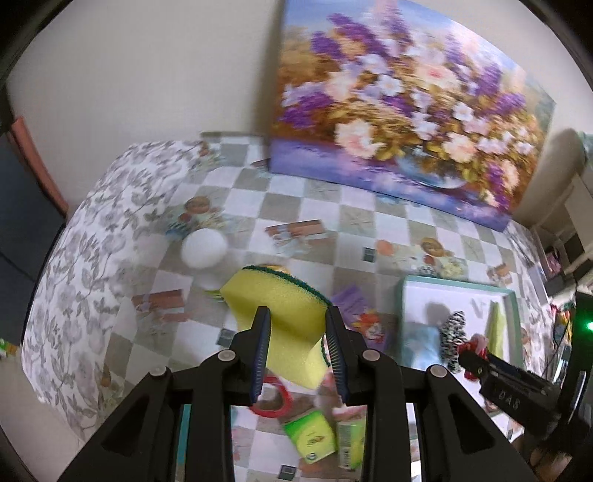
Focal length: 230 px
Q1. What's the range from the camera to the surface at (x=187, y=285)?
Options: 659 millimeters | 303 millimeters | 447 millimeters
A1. 303 millimeters

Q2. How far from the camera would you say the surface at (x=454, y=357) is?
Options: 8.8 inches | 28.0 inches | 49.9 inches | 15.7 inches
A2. 8.8 inches

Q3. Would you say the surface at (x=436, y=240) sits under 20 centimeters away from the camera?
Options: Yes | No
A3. No

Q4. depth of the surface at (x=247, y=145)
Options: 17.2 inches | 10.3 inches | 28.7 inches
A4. 17.2 inches

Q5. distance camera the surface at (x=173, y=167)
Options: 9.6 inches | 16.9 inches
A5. 16.9 inches

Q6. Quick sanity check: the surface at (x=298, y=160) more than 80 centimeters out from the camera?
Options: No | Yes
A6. No

